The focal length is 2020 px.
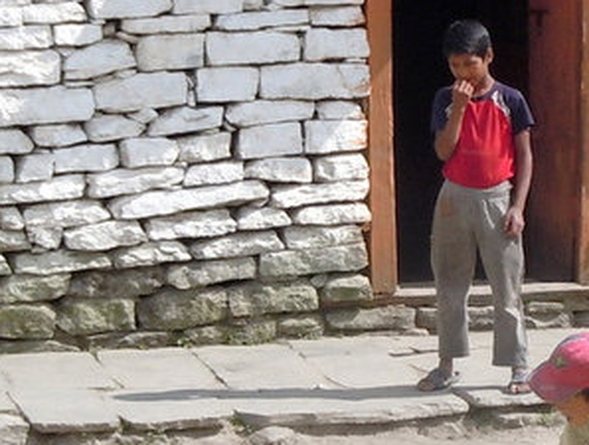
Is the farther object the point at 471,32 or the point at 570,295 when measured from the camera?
the point at 570,295

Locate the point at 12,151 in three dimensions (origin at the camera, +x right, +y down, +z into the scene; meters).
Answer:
(-1.32, -0.33, 9.44)

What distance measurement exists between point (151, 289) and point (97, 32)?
1.26 meters

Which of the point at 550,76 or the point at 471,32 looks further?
the point at 550,76

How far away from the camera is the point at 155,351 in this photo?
965 cm

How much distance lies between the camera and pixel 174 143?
9.64m

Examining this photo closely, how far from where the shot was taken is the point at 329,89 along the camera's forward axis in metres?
9.79

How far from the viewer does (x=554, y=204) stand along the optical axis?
10.5m

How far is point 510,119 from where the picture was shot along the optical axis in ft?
28.2

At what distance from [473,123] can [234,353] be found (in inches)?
69.7

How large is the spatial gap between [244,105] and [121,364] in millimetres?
1390

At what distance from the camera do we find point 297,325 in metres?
9.90

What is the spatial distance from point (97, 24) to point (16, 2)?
39 cm

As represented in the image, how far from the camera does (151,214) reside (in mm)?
9628

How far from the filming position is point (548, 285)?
1026 centimetres

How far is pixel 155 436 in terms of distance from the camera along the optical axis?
8233mm

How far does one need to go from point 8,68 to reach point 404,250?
11.9 ft

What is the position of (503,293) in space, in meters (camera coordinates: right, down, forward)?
(0.89, 0.30, 8.65)

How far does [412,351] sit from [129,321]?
1.36 metres

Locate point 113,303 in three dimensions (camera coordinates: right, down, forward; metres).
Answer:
(-0.87, 0.39, 9.66)
